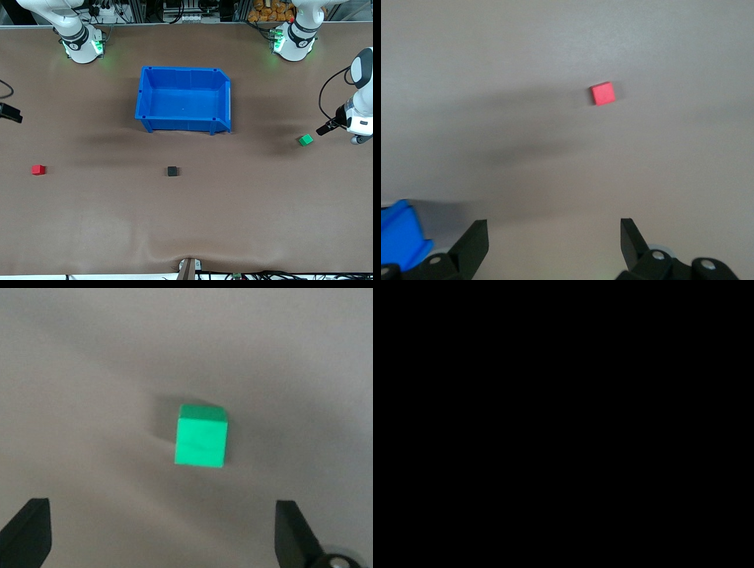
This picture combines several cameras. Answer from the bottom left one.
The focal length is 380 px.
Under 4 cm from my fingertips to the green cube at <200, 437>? No
